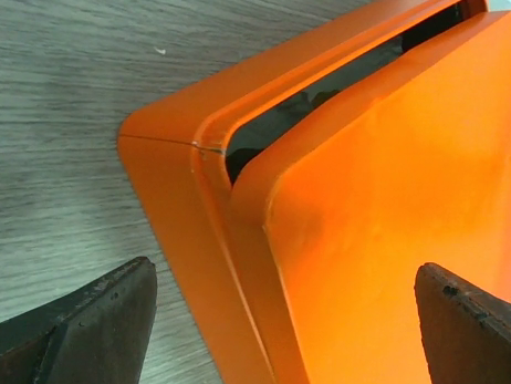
> Ignoring left-right and up-down, how far ahead of the fingers along the approach axis is the orange box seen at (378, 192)?
3.5 centimetres
> How far should the hand move laterally to line up with the orange box?
right 3.4 centimetres
